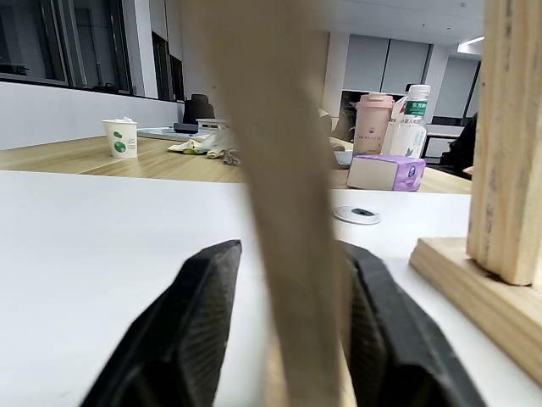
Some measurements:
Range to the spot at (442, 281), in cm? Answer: 18.6 centimetres
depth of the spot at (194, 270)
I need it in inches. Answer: 2.8 inches
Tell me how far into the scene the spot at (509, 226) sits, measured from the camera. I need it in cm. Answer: 14.6 centimetres
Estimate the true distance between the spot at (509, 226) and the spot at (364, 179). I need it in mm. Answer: 387 millimetres
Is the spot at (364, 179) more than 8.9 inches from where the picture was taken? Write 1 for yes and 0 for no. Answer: 1
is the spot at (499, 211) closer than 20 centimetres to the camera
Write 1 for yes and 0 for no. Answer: 1
